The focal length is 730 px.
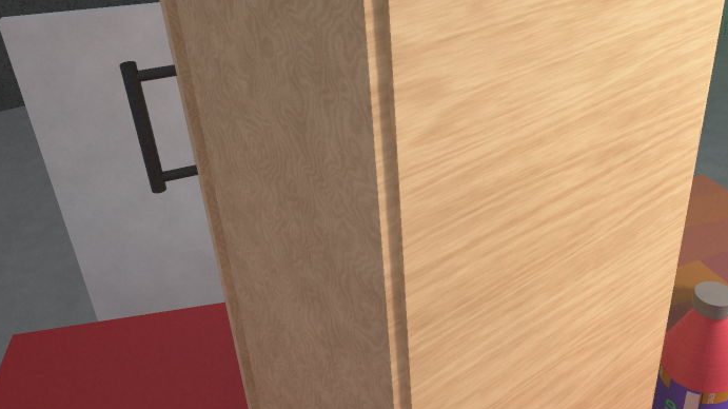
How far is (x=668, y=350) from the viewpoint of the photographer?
0.578 metres

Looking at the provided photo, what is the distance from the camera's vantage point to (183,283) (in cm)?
122.1

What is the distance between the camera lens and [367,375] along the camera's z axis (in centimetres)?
37.9

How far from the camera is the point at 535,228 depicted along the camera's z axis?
372mm

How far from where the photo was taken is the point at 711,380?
0.556 metres

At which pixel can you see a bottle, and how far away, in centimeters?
[697, 372], 55.7 centimeters

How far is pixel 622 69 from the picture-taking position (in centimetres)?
36.2

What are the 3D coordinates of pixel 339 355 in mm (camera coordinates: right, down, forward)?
(-13, 82, 400)

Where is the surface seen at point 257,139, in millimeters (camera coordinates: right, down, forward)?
(-56, -34, 384)

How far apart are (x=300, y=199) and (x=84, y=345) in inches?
22.60

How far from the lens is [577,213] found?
39.1cm

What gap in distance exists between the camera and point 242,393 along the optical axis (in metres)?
0.759

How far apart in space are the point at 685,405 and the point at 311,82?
44.2 centimetres
